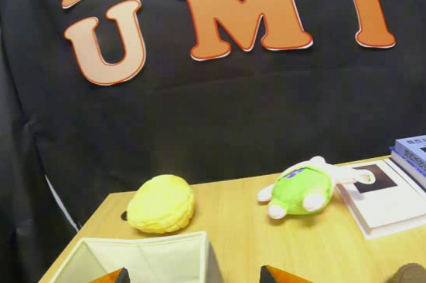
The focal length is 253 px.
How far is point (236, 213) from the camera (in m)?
0.583
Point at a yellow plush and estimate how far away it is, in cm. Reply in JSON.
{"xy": [160, 204], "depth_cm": 53.5}
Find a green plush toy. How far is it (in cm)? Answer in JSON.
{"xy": [304, 190], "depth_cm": 44.5}
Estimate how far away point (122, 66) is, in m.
0.739
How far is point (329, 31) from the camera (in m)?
0.559
